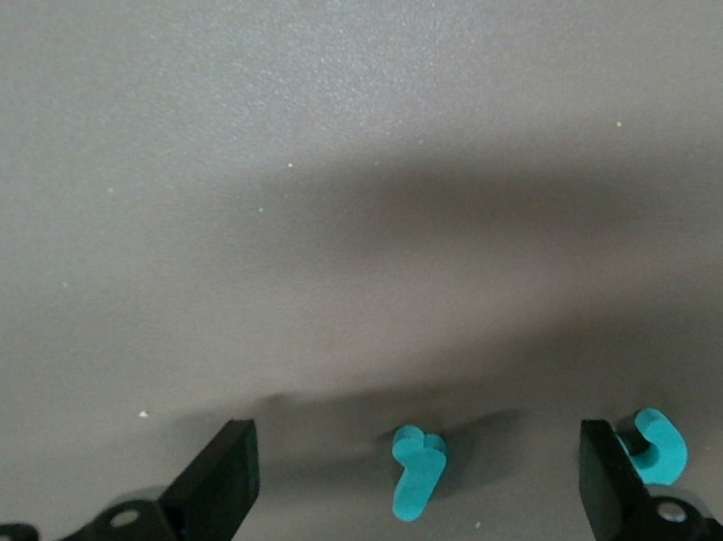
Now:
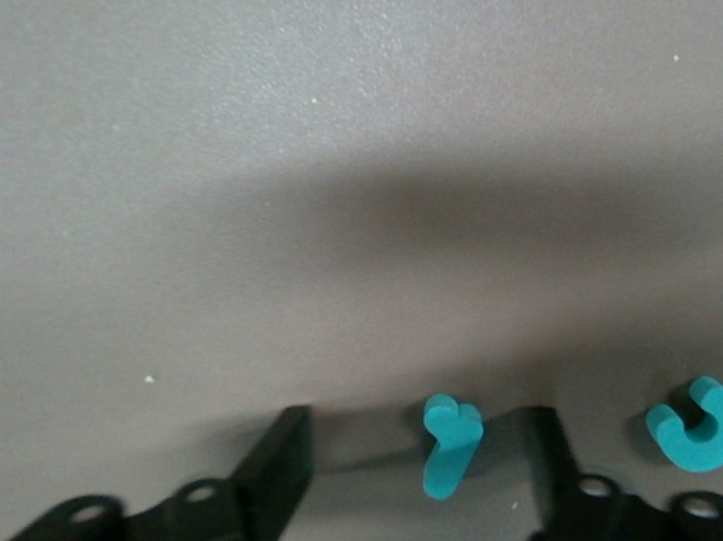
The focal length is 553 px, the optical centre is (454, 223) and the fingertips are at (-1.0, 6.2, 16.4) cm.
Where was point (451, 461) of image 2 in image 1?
[417, 486]
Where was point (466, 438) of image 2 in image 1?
[431, 466]
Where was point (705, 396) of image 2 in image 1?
[648, 427]
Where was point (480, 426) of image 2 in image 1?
[443, 456]
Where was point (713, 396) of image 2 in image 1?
[656, 428]
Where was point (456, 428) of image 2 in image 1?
[422, 457]
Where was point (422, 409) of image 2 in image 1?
[392, 437]
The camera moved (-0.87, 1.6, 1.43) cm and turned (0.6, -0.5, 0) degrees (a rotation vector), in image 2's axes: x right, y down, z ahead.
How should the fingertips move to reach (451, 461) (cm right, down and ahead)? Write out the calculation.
Same point in image 1: (417, 486)
Lens distortion: small
Without the rotation = (417, 486) rotated by (-0.6, 0.5, 0) degrees = (422, 493)
Disparity in y = 493 - 461 = 32 px
Pixels from centre = 493 - 223 = 270 px
Depth = (focal length * move down - pixels from centre * move ahead) / disparity = (553 * 1.6 - 270 * 1.43) / 32 = (884.8 - 386.1) / 32 = 498.7 / 32 = 15.6 cm
Right of the camera = (x - centre x) * depth / focal length = (451 - 454) * 15.6 / 553 = -0.1 cm
Down from the camera = (y - centre y) * depth / focal length = (461 - 223) * 15.6 / 553 = 6.7 cm
Offset = (right, down, depth) - fingertips = (-0.1, 6.7, 15.6) - (-1.0, 6.2, 16.4) = (0.9, 0.5, -0.8) cm
Between the fingers? yes
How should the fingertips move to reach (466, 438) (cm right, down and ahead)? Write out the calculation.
Same point in image 1: (431, 466)
Lens distortion: small
Without the rotation = (431, 466) rotated by (-0.6, 0.5, 0) degrees = (436, 473)
Disparity in y = 473 - 438 = 35 px
Pixels from centre = 473 - 223 = 250 px
Depth = (focal length * move down - pixels from centre * move ahead) / disparity = (553 * 1.6 - 250 * 1.43) / 35 = (884.8 - 357.5) / 35 = 527.3 / 35 = 15.1 cm
Right of the camera = (x - centre x) * depth / focal length = (466 - 454) * 15.1 / 553 = 0.3 cm
Down from the camera = (y - centre y) * depth / focal length = (438 - 223) * 15.1 / 553 = 5.9 cm
Offset = (right, down, depth) - fingertips = (0.3, 5.9, 15.1) - (-1.0, 6.2, 16.4) = (1.3, -0.3, -1.3) cm
Between the fingers? yes
